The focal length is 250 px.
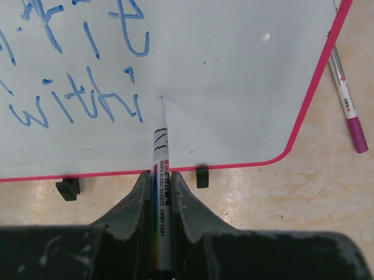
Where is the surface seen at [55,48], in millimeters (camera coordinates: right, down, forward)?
(-85, -59, 157)

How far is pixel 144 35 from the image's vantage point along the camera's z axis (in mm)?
155

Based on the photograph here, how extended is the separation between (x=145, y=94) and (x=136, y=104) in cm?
1.3

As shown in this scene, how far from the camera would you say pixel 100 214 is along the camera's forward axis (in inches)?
11.82

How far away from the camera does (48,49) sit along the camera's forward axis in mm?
158

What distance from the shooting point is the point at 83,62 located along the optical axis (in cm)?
16.7

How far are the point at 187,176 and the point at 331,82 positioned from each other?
198 millimetres

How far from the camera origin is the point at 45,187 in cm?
29.6

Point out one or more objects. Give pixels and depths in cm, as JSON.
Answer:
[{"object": "pen", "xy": [159, 140], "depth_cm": 15.5}]

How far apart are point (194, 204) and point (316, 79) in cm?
14.7

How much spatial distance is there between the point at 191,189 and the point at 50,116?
174 millimetres

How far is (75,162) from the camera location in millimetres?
252

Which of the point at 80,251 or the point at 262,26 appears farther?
the point at 262,26

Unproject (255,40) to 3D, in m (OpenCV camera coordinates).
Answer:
(0.043, -0.063, 0.163)

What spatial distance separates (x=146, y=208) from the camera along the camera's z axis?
9.1cm

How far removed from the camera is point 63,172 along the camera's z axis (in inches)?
10.41

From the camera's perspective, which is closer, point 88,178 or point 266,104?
point 266,104

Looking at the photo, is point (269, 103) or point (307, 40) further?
point (269, 103)
